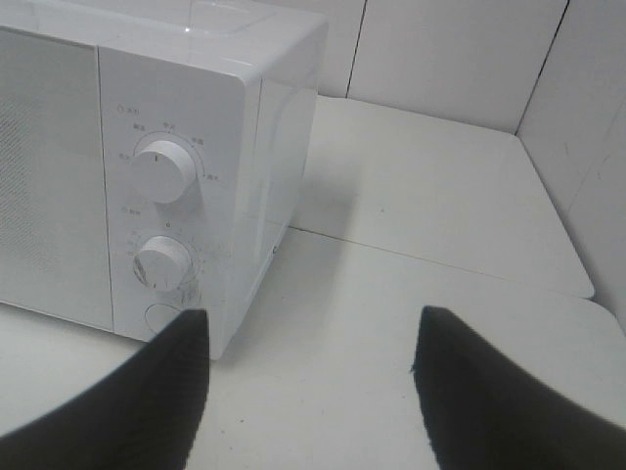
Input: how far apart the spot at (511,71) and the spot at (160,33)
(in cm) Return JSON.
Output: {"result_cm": 83.6}
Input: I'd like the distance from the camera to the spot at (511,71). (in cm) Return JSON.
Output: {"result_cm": 98.9}
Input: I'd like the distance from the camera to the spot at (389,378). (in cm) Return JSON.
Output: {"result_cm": 43.7}
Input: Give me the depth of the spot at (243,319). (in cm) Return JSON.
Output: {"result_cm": 43.9}
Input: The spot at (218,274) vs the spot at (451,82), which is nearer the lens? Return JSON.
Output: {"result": "spot at (218,274)"}
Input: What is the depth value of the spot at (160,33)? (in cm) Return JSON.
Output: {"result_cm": 33.9}
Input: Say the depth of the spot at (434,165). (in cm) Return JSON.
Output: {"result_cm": 85.3}
